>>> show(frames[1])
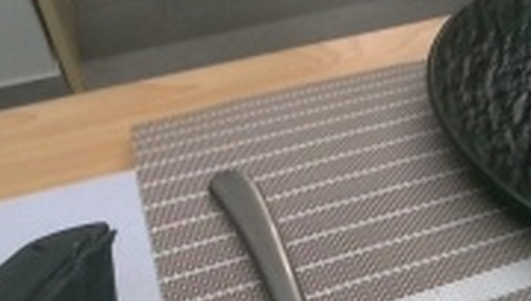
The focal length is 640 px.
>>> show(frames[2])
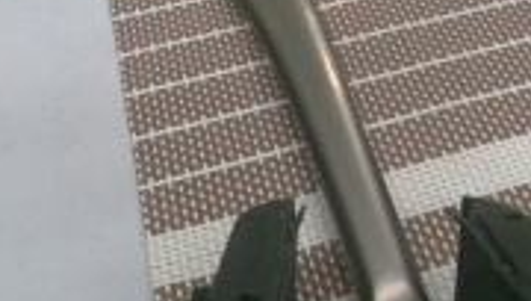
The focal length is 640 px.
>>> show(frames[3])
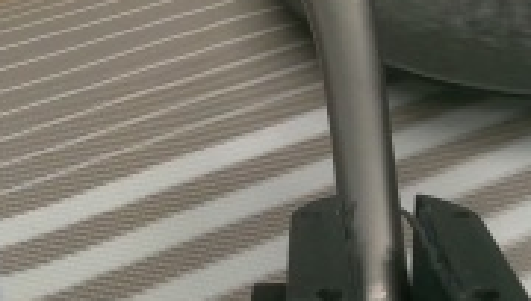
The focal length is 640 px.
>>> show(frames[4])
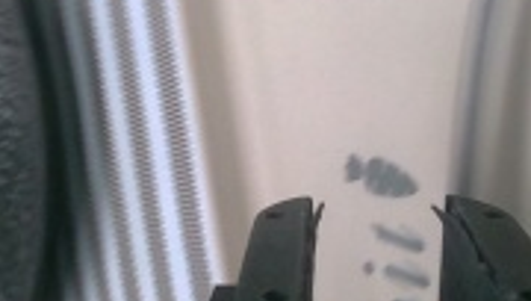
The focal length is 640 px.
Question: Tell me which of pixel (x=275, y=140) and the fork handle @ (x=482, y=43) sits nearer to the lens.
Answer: fork handle @ (x=482, y=43)

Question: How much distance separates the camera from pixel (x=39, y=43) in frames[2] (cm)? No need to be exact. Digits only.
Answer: 16

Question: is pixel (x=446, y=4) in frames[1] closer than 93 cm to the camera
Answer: nope

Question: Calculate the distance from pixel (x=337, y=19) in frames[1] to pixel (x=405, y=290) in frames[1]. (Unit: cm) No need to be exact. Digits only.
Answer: 142

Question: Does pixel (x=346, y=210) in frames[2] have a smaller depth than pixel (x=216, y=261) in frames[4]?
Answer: yep

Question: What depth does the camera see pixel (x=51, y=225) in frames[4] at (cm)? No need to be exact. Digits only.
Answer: 24

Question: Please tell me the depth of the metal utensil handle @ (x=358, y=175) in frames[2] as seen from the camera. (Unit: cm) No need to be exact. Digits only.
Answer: 12

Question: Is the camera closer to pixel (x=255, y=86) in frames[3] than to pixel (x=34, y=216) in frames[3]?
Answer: nope

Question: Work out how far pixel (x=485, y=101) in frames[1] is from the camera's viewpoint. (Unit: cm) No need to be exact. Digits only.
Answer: 26

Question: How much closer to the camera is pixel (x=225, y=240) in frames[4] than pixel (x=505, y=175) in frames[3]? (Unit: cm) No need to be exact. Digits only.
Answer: 3

